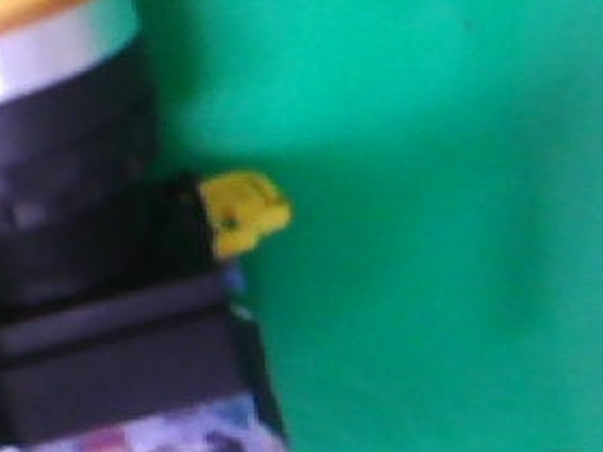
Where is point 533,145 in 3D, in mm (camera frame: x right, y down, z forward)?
(29, -10, 140)

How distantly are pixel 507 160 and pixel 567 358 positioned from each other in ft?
0.10

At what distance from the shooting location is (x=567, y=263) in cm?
14.6

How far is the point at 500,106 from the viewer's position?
0.14m

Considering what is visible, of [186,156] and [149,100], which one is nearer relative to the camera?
[149,100]

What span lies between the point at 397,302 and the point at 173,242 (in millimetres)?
42

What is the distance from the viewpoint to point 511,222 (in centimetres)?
14.2

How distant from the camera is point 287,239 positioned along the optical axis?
0.450 ft

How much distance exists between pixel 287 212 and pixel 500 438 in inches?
1.97

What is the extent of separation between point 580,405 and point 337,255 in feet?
0.14

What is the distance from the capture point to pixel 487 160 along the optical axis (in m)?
0.14

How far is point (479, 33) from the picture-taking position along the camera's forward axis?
0.13 m

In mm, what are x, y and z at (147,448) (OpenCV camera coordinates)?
(-16, 24, 110)

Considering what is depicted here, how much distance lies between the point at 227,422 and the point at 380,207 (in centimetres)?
3.9

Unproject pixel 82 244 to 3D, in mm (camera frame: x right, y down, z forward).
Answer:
(-22, 2, 103)

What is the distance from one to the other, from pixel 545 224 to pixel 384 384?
3.0cm

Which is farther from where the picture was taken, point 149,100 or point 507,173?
point 507,173

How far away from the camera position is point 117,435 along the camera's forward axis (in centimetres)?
11.0

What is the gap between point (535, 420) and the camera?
0.15 meters

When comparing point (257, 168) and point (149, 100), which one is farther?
point (257, 168)

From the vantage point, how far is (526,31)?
13.5cm
